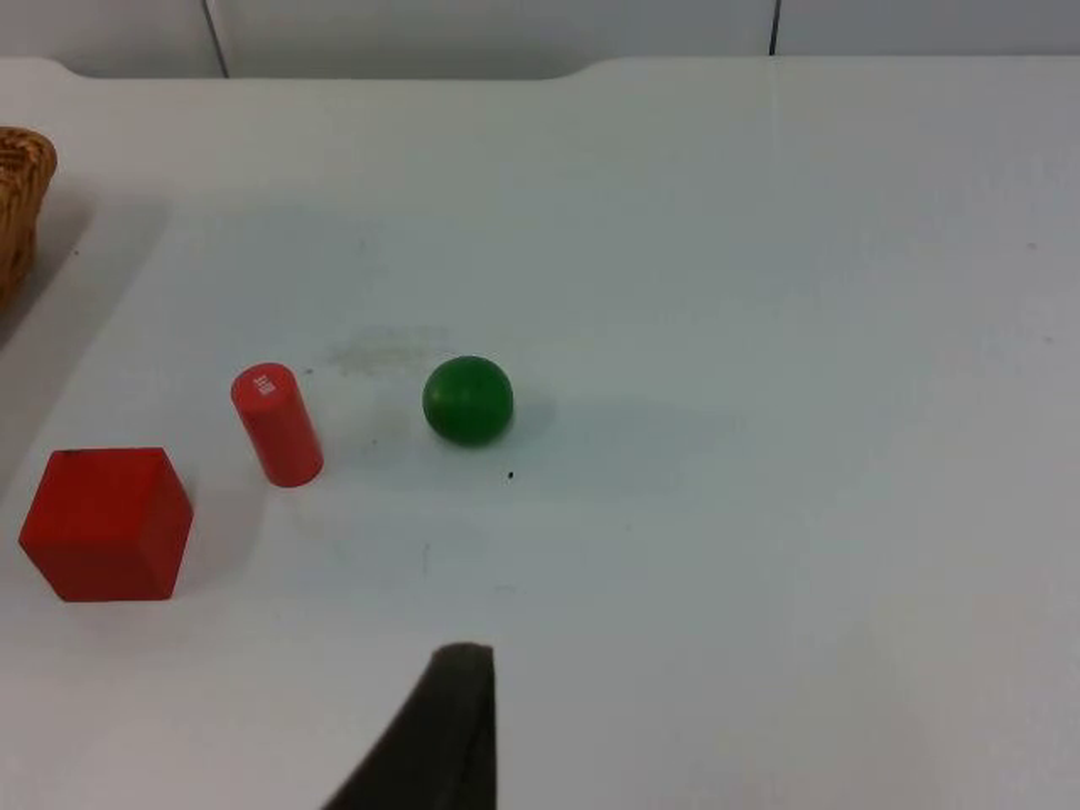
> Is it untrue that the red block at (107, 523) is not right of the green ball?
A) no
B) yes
A)
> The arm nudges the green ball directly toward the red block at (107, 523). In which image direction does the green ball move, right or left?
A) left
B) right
A)
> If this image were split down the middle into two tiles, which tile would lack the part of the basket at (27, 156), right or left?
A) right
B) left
A)
